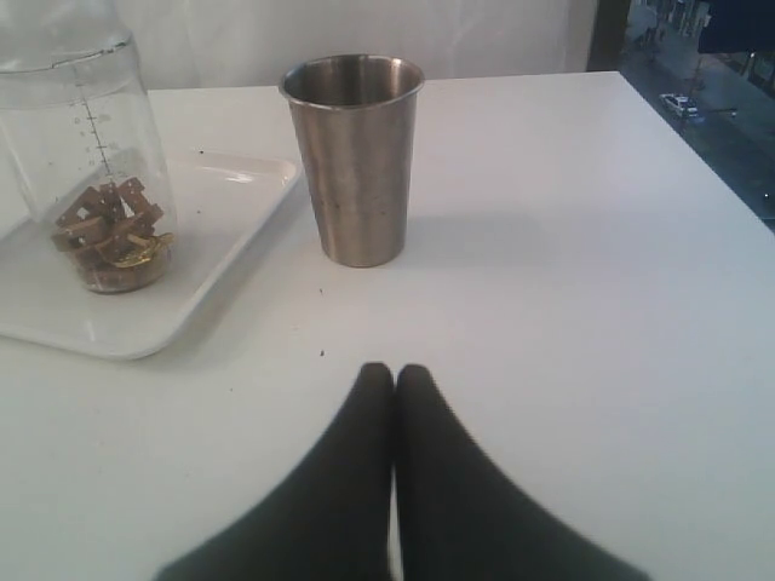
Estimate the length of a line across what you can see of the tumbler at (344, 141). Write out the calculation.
True span ≈ 13.7 cm
Edges: (331, 260), (355, 55)
Apparent span = √((355 − 331)² + (260 − 55)²) = 206 px
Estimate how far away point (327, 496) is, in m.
0.07
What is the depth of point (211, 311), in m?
0.38
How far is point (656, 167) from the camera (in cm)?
52.2
